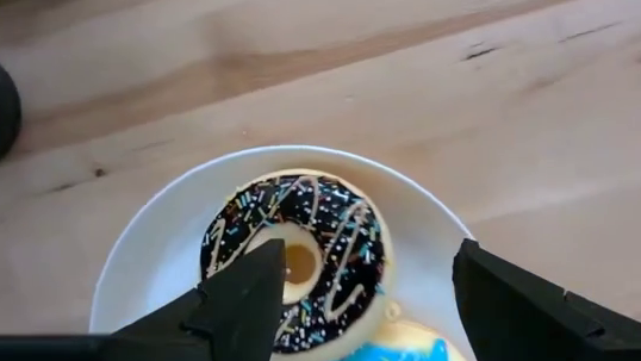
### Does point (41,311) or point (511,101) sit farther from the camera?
Point (41,311).

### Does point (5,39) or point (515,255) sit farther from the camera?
Point (5,39).

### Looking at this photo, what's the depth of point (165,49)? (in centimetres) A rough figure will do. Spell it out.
Twenty-two centimetres.

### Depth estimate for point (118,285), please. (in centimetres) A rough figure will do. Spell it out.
Twenty-one centimetres.

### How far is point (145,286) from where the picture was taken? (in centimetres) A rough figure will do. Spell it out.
Twenty-one centimetres.

